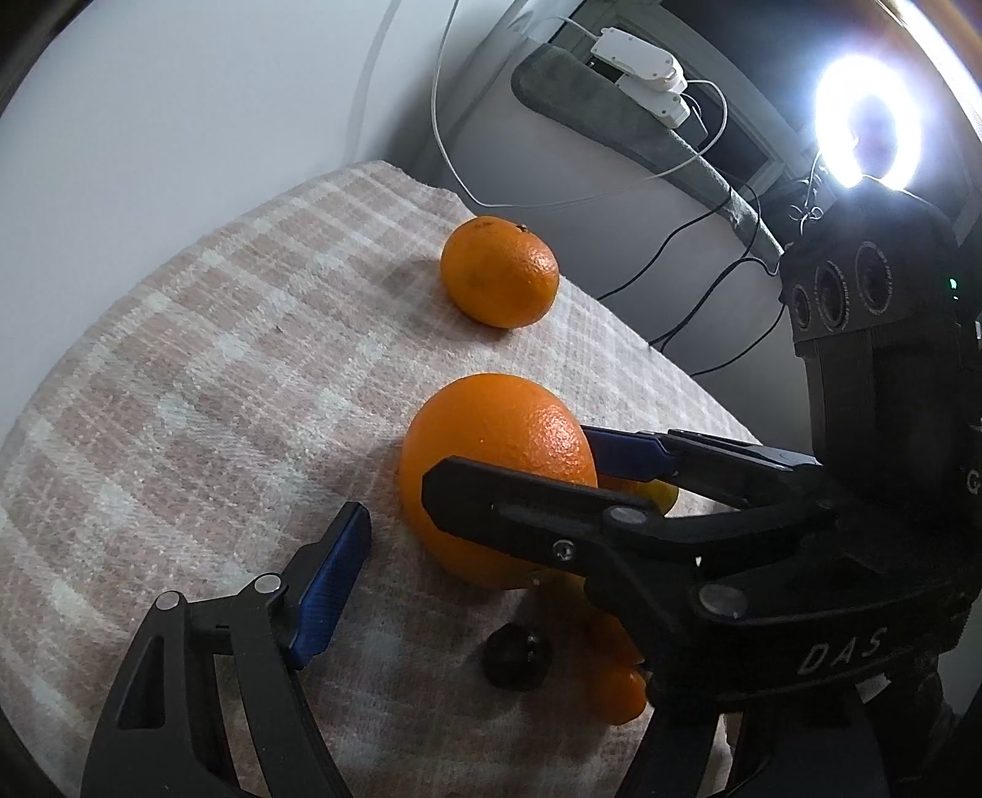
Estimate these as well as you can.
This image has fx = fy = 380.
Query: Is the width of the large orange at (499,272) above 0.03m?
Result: yes
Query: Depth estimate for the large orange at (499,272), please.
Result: about 0.189m
